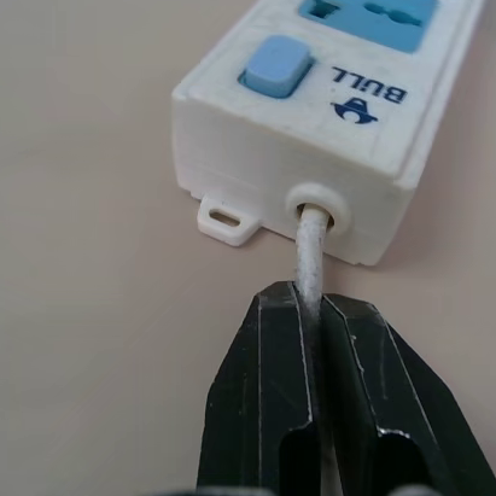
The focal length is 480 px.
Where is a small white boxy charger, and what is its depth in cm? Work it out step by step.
Pixel: (314, 106)
Edge pixels: (212, 51), (435, 132)
Size in pixels = sqrt((435 - 212)**2 + (132 - 51)**2) = 237 px
True size ~ 5.7 cm
Depth = focal length * true size / size in pixels = 480 * 5.7 / 237 = 11.5 cm
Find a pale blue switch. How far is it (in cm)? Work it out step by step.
Pixel: (279, 66)
Edge pixels: (256, 52), (300, 81)
Size in pixels = sqrt((300 - 256)**2 + (81 - 52)**2) = 53 px
True size ~ 1.3 cm
Depth = focal length * true size / size in pixels = 480 * 1.3 / 53 = 11.8 cm
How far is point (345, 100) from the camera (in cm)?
11.2
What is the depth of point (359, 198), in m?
0.112
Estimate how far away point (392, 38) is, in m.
0.131
